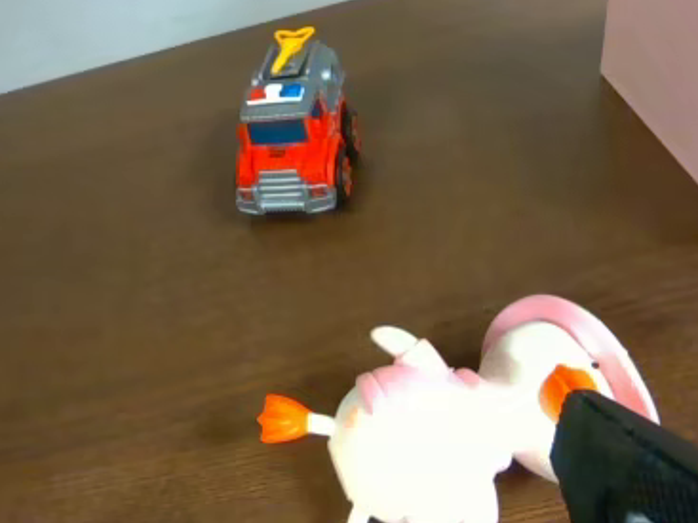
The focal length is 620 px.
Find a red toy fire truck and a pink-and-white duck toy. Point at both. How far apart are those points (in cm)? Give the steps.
Red toy fire truck: pixel (297, 153), depth ≈ 32.6 cm
Pink-and-white duck toy: pixel (428, 428), depth ≈ 19.1 cm
Difference in the image plane ≈ 10.4 cm
Depth difference = 32.6 − 19.1 = 13.5 cm
Total distance = √(difference in the image plane² + depth difference²) = √(10.4² + 13.5²) = 17.0 cm
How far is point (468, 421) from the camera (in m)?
0.19
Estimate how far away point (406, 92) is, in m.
0.43
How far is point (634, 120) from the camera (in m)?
0.35
